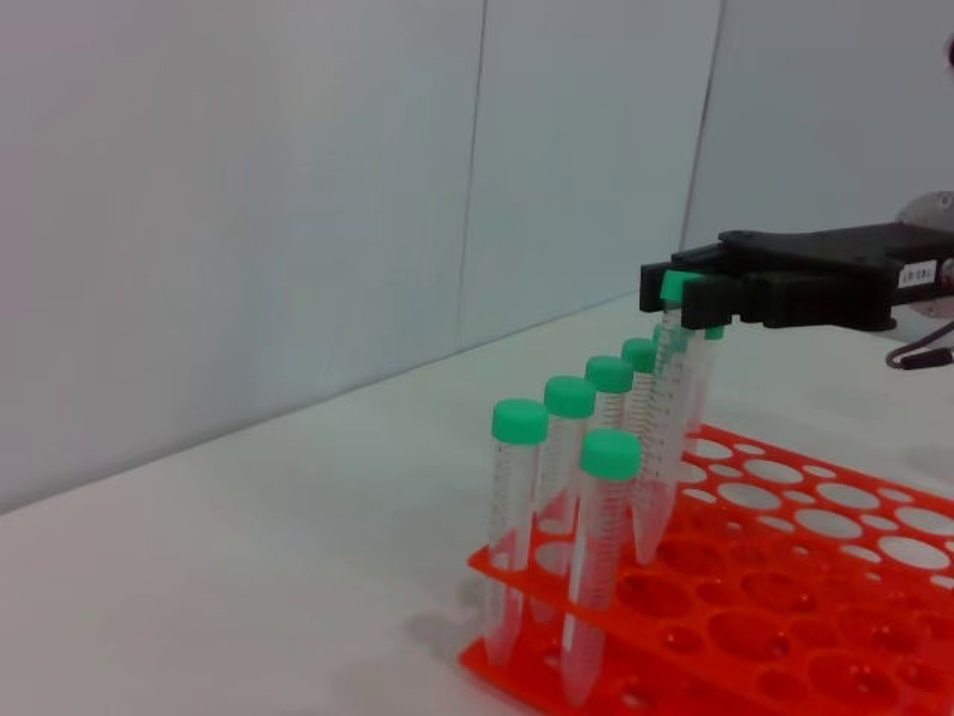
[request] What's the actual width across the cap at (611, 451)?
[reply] Approximately 1.9 cm.
